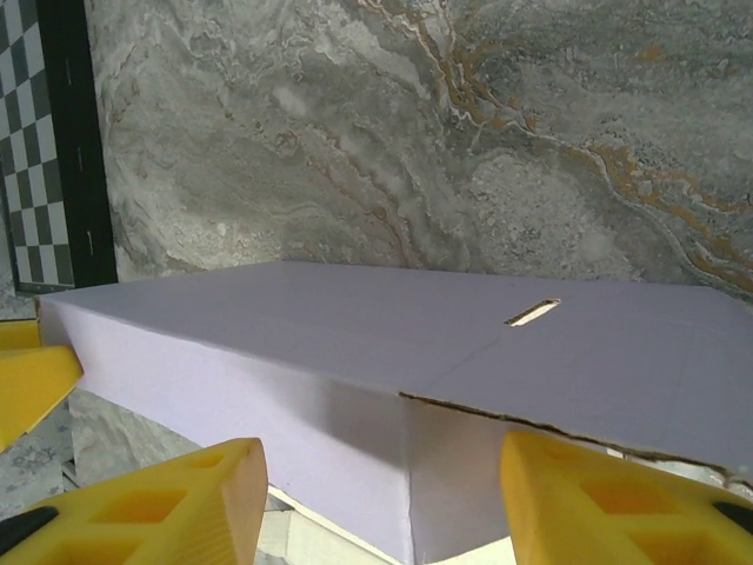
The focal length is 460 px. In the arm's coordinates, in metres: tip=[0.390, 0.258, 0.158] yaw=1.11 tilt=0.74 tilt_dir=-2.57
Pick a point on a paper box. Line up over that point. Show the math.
Paper box: pixel (380, 381)
Going straight down, the gripper lands at: (386, 455)
Gap right in the image ~ -0.003 m
Gap up in the image ~ 0.014 m
Image right, in the arm's axes = (cos(yaw), sin(yaw)) = (cos(1.11), sin(1.11)) = (0.445, 0.896)
Image up, in the arm's axes = (-sin(yaw), cos(yaw)) = (-0.896, 0.445)
Move = gap right * image right + gap up * image up = -0.003 * (0.445, 0.896) + 0.014 * (-0.896, 0.445) = (-0.014, 0.004) m
New position = tip + move = (0.390, 0.258) + (-0.014, 0.004) = (0.376, 0.262) m
Length of the move = sqrt((-0.014)**2 + 0.004**2) = 0.015 m
Lined up to begin with (within 0.02 m)? 0.015 < 0.02, so yes
